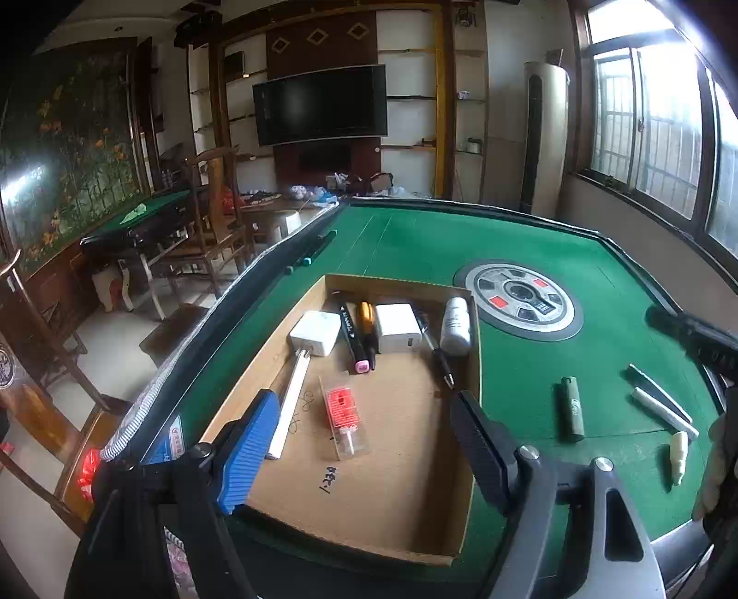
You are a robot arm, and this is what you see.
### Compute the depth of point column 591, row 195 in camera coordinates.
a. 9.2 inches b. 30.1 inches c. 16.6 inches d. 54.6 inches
d

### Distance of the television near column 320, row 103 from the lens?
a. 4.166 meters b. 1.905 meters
b

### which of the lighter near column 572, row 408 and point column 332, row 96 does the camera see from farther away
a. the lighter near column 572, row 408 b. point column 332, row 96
b

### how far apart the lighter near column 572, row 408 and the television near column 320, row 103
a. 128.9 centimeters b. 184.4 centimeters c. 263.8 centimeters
c

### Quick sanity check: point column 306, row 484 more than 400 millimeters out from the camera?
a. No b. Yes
a

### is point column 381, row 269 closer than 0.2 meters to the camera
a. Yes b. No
b

